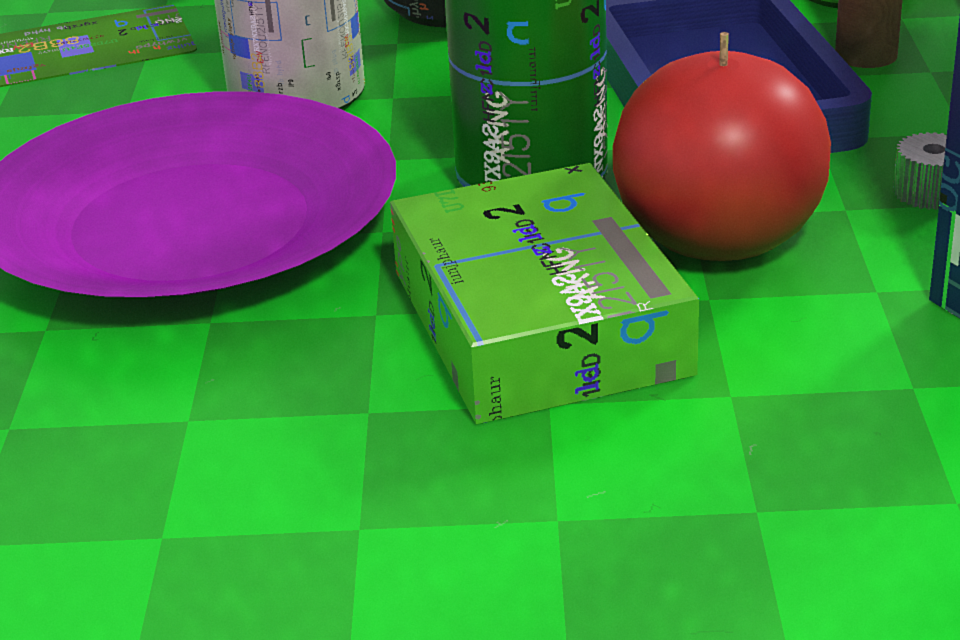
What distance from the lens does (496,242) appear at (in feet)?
1.700

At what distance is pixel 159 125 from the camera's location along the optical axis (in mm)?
630

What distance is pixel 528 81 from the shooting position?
559 millimetres

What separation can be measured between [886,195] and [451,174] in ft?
0.495

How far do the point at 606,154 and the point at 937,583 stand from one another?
0.727 ft

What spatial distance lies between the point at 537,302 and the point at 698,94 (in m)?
0.087

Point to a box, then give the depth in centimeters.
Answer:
[543,292], 49.3 centimeters

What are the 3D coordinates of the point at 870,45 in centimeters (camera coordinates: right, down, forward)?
(15.0, -10.6, 66.6)

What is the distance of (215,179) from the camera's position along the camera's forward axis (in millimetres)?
612

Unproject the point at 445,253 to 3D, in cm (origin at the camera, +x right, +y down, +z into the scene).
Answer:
(-1.0, -2.0, 51.4)

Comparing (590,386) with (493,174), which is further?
(493,174)

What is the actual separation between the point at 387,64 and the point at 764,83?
8.41 inches

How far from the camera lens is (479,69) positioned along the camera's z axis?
56.2cm

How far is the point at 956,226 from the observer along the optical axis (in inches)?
20.00

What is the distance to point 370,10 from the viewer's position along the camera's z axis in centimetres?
74.4

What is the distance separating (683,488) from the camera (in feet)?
1.508

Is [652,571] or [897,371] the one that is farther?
[897,371]

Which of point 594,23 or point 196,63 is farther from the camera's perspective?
point 196,63
